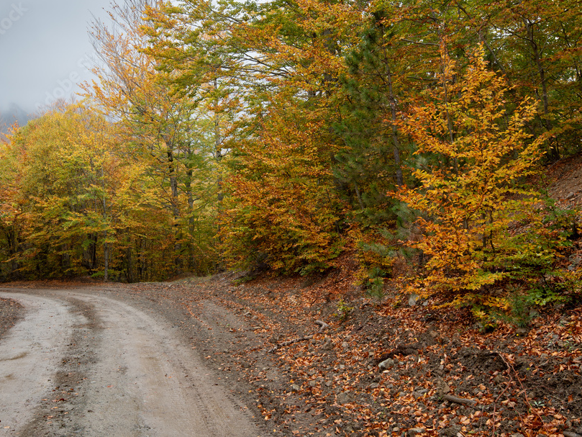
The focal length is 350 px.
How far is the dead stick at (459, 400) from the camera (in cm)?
415.6
